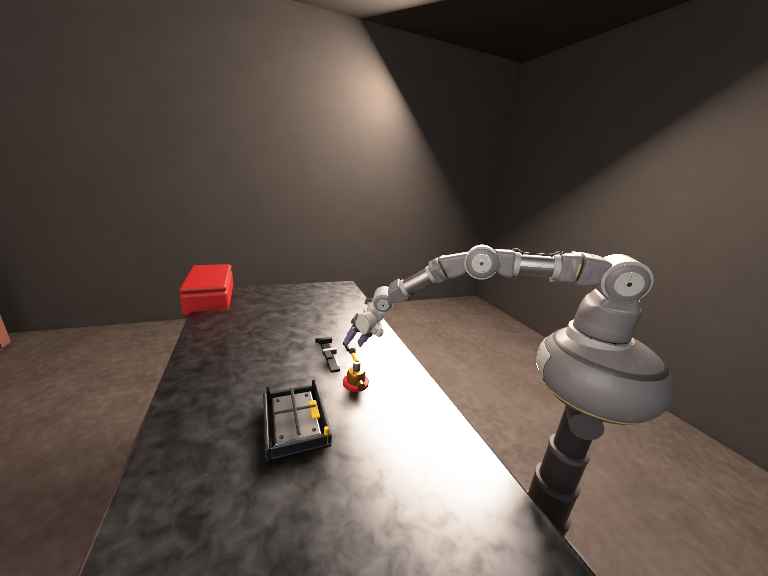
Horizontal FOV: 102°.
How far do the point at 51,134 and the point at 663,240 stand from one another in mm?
4997

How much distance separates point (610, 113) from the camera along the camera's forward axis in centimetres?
280.7

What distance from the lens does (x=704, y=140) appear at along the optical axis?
7.325ft

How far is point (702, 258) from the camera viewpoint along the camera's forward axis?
2.280m

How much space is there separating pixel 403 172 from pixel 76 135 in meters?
2.965

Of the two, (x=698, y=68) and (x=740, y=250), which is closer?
(x=740, y=250)

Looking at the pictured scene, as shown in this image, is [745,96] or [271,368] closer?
[271,368]

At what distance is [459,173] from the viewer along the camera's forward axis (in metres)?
3.901

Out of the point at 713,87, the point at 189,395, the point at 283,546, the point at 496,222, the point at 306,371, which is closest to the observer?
the point at 283,546

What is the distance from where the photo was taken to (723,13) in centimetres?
210.7

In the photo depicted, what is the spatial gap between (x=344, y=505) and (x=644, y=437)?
254.4 centimetres

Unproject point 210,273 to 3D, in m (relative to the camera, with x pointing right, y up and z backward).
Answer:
(-1.012, 0.085, -1.799)

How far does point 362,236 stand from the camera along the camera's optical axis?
373.0 centimetres

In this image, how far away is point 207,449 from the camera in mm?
865

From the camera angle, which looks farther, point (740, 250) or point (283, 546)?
point (740, 250)

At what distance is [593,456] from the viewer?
2.043 m

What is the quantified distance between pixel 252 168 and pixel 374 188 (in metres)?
1.301

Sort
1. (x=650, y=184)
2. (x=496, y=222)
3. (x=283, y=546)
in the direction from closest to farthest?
(x=283, y=546) < (x=650, y=184) < (x=496, y=222)

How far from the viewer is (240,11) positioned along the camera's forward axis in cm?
262.2

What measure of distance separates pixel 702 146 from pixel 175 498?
3.541m

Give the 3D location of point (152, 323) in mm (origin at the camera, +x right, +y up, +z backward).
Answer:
(-2391, -367, -3187)

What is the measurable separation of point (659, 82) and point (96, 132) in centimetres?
459.9

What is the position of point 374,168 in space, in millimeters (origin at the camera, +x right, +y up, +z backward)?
(-108, 1353, -3495)
